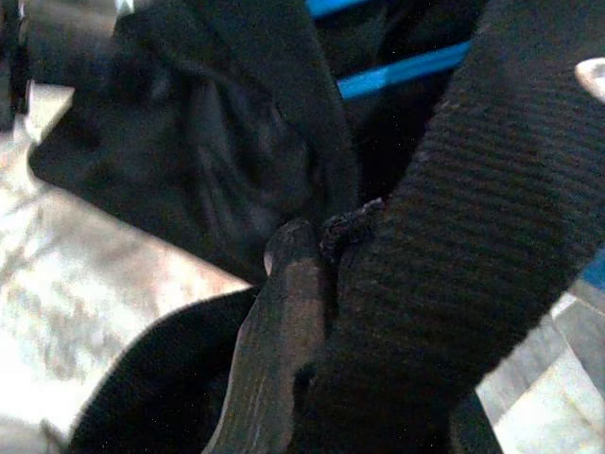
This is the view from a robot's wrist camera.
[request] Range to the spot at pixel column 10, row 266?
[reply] 847 mm
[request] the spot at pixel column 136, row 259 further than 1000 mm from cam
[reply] nope
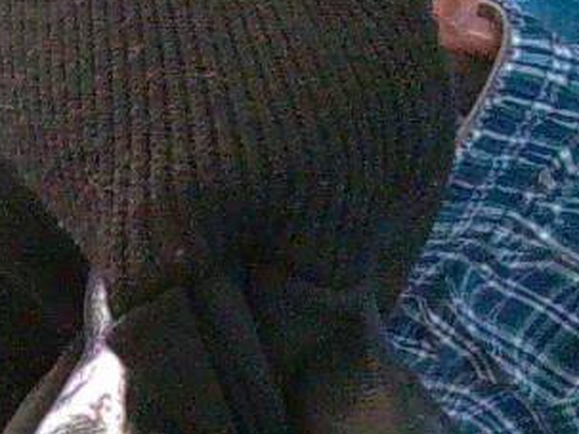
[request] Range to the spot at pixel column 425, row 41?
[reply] 76 mm
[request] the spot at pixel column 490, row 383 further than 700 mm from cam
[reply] nope
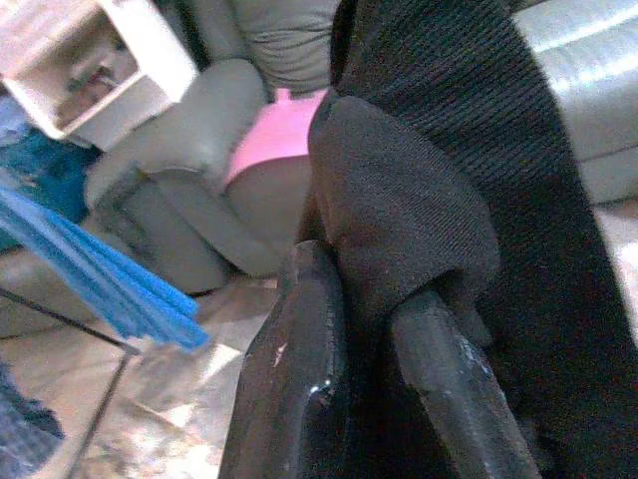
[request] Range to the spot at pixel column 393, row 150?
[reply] 77 mm
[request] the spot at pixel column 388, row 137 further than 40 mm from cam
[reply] yep
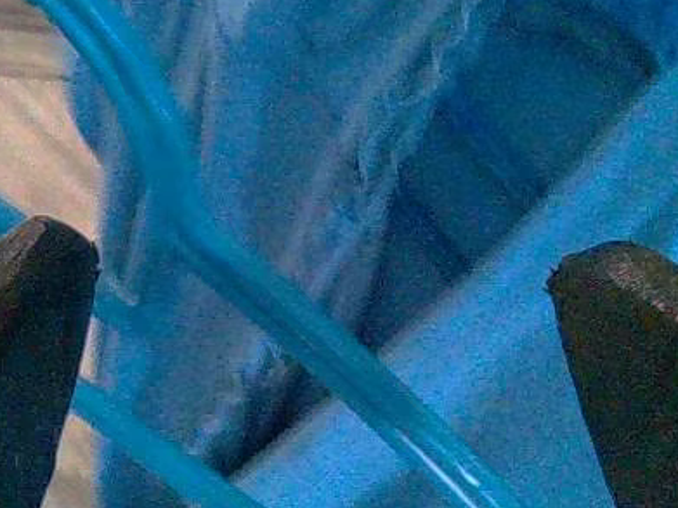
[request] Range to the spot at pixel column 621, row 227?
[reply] 207 mm
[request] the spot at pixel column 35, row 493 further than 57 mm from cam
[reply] yep
